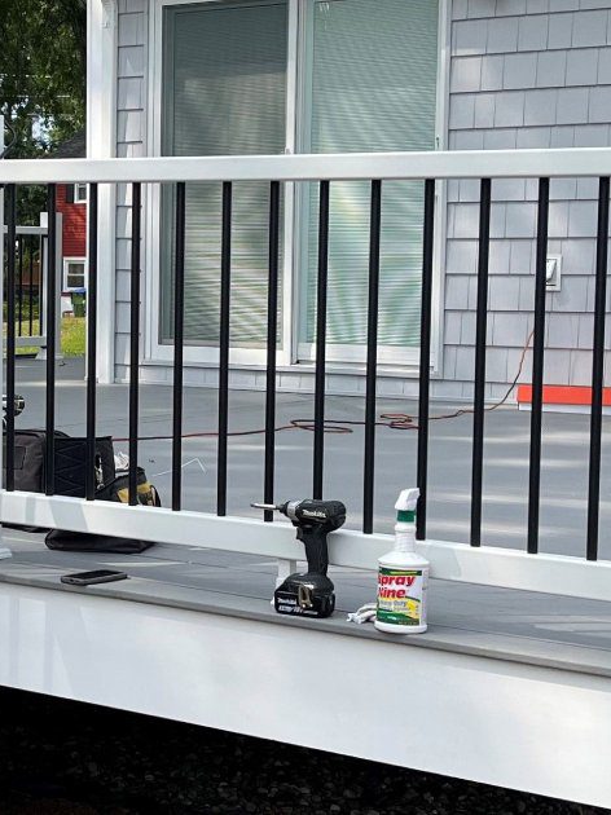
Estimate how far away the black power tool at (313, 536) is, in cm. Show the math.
Opposite edges: (301, 499), (301, 617)
Real size parallel to the image plane ~ 20.3 cm
Apparent size = 617 - 499 = 118 px
Focal length ~ 1830 px
Depth = focal length * real size / apparent size = 1830 * 20.3 / 118 = 314.8 cm
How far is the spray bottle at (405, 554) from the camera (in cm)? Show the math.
Opposite edges: (404, 489), (402, 635)
Real size parallel to the image plane ~ 24.2 cm
Apparent size = sqrt((404 - 402)**2 + (635 - 489)**2) = 146 px
Depth = focal length * real size / apparent size = 1830 * 24.2 / 146 = 303.3 cm
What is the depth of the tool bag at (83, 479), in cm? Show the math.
Opposite edges: (8, 489), (156, 490)
Real size parallel to the image plane ~ 31.2 cm
Apparent size = sqrt((156 - 8)**2 + (490 - 489)**2) = 148 px
Depth = focal length * real size / apparent size = 1830 * 31.2 / 148 = 385.8 cm
